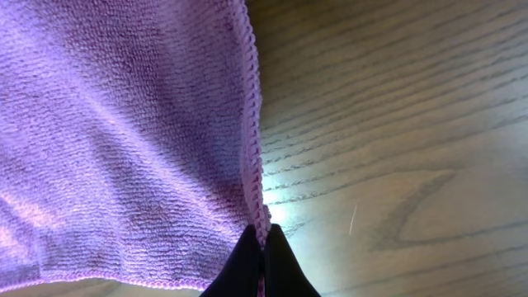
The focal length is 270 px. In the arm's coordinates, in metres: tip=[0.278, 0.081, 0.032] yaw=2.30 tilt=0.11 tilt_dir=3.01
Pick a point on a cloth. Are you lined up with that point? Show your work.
Cloth: pixel (130, 188)
Spot straight below the gripper: (256, 204)
Error right in the image ~ -0.058 m
Error up in the image ~ 0.004 m
Image right, in the arm's axes = (cos(yaw), sin(yaw)) = (cos(2.30), sin(2.30)) = (-0.666, 0.746)
Image up, in the arm's axes = (-sin(yaw), cos(yaw)) = (-0.746, -0.666)
Move = error right * image right + error up * image up = -0.058 * (-0.666, 0.746) + 0.004 * (-0.746, -0.666) = (0.036, -0.046) m
Goal = tip + move = (0.278, 0.081) + (0.036, -0.046) = (0.314, 0.035) m
Distance to move = sqrt(0.036**2 + (-0.046)**2) = 0.058 m
Lined up (within 0.02 m)? 0.058 >= 0.02, so no
